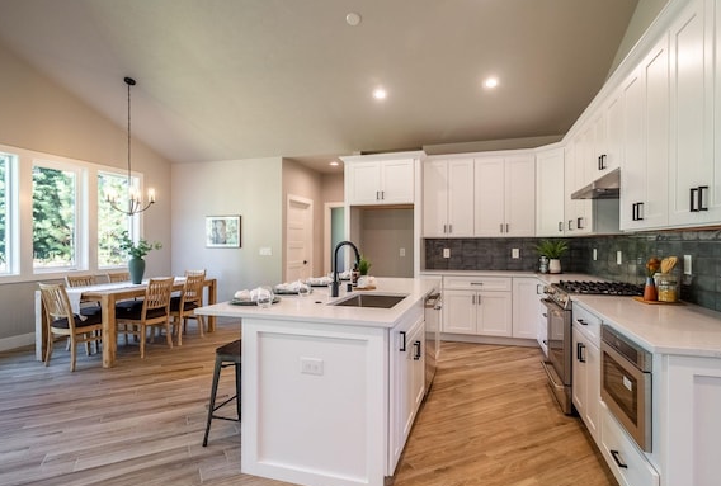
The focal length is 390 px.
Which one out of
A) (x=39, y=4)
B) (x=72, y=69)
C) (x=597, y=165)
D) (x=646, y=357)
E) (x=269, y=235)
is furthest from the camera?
(x=269, y=235)

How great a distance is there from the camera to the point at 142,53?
4624mm

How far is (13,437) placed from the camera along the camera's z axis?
100 inches

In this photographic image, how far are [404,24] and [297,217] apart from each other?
12.9 ft

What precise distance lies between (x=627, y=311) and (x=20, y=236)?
20.7 feet

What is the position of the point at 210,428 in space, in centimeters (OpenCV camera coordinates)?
(-100, 123, 256)

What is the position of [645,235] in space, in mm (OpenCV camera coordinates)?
(2237, -58, 3106)

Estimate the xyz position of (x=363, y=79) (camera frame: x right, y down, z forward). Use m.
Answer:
(0.03, -1.94, 4.67)

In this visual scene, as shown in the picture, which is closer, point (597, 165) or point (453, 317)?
point (597, 165)

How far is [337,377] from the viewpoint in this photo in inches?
78.0

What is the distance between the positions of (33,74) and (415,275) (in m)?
5.50

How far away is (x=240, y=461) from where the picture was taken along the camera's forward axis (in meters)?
2.27

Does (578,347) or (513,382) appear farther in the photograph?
(513,382)

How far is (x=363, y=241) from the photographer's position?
637 cm

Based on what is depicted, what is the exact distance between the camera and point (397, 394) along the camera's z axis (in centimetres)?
208

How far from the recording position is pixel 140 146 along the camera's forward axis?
6497mm

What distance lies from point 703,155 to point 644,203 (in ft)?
2.04

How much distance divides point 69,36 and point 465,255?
557 cm

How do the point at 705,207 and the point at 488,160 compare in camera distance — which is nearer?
the point at 705,207

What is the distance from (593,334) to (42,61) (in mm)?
6499

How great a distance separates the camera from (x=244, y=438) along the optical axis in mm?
2132

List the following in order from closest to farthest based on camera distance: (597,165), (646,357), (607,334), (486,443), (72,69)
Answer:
(646,357) → (607,334) → (486,443) → (597,165) → (72,69)

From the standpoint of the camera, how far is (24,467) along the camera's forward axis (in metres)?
2.21
